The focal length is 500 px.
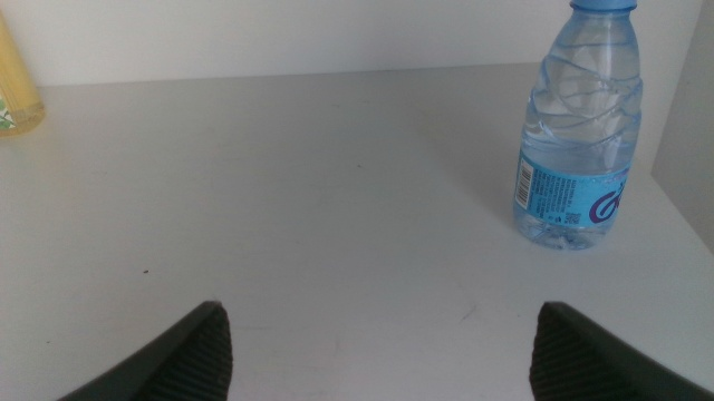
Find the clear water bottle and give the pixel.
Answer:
(578,133)

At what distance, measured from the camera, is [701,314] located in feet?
0.95

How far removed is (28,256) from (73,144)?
0.570 ft

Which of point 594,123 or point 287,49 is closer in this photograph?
point 594,123

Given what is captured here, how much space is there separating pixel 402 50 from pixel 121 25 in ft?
1.08

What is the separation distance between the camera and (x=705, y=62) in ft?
1.82

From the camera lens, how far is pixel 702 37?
56.0 cm

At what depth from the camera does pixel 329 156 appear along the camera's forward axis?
456 millimetres

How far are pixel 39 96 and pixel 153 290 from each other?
16.39 inches

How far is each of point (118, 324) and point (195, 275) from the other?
0.05 meters

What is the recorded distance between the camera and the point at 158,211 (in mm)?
400

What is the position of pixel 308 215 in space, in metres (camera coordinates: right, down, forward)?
(-0.037, 0.012, 0.385)

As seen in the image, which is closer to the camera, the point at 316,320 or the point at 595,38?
the point at 595,38

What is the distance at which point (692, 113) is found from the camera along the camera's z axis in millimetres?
587

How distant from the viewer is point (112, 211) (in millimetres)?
403

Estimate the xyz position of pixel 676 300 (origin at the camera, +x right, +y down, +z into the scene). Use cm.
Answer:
(18.9, 6.0, 30.0)

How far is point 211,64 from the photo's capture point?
61.5cm

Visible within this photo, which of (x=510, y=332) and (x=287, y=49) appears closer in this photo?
(x=510, y=332)
